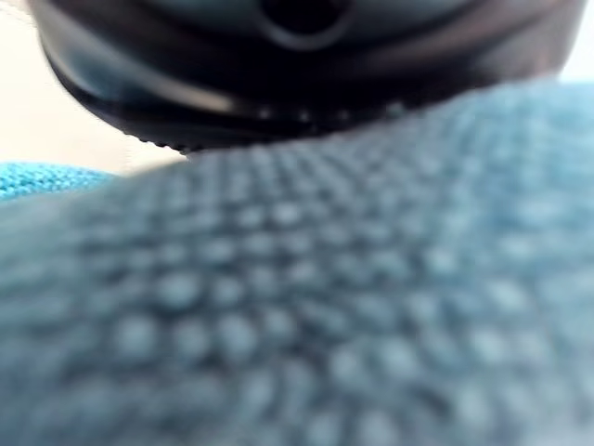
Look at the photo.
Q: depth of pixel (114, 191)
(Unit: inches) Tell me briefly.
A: 1.8 in or so.
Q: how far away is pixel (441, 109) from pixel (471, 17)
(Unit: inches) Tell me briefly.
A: Around 0.5 in.
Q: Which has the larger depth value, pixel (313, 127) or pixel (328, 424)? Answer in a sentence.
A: Pixel (313, 127) is further away.
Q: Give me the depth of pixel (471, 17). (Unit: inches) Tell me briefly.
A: Depth: 1.4 in.
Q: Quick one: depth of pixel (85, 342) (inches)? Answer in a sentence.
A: Pixel (85, 342) sits about 1.3 in away.
